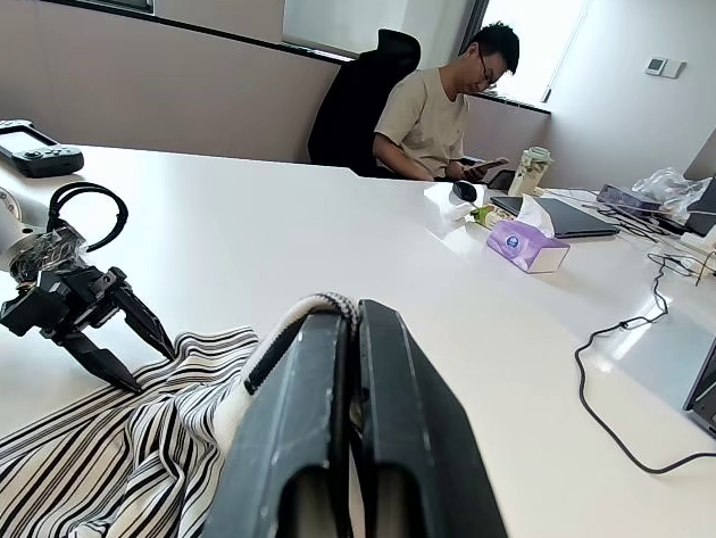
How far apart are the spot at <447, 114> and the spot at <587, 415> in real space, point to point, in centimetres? 126.9 centimetres
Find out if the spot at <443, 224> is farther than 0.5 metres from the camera yes
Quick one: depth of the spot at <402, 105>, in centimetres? 134.5 centimetres
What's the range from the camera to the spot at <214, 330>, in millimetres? 386 millimetres
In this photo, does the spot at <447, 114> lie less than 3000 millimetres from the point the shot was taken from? yes
